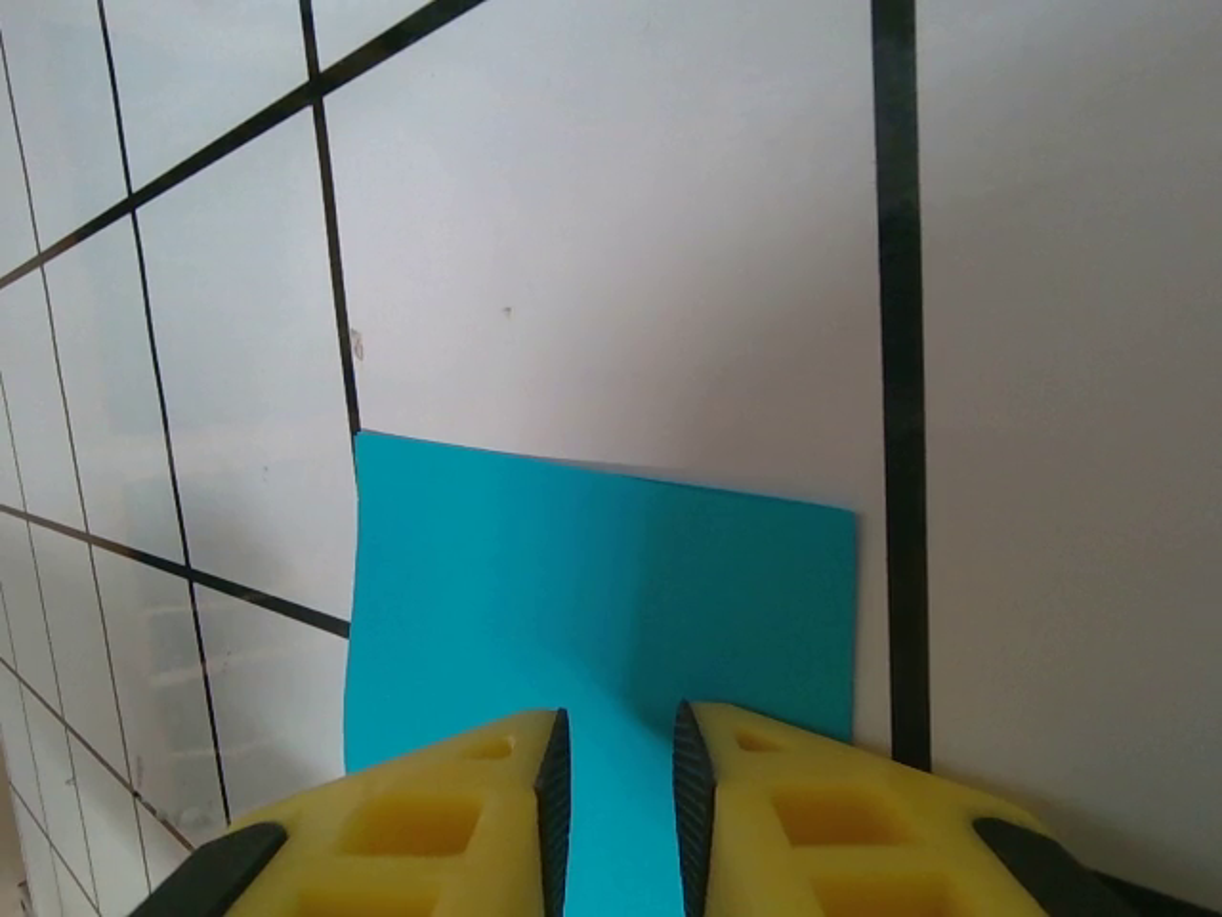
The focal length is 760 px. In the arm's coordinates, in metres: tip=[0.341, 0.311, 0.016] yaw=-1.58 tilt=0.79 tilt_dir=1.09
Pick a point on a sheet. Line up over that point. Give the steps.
Sheet: at (592, 593)
Spot straight below the gripper: (660, 725)
Offset right in the picture ≈ -0.011 m
Offset up in the picture ≈ 0.016 m
Picture right, in the arm's axes = (cos(yaw), sin(yaw)) = (cos(-1.58), sin(-1.58)) = (-0.009, -1.000)
Picture up, in the arm's axes = (-sin(yaw), cos(yaw)) = (1.000, -0.009)
Move = offset right * picture right + offset up * picture up = -0.011 * (-0.009, -1.000) + 0.016 * (1.000, -0.009) = (0.016, 0.011) m
Target = tip + move = (0.341, 0.311) + (0.016, 0.011) = (0.357, 0.322) m
Length of the move = sqrt(0.016^2 + 0.011^2) = 0.019 m
Already lined up (within 0.02 m)? 0.019 < 0.02, so yes
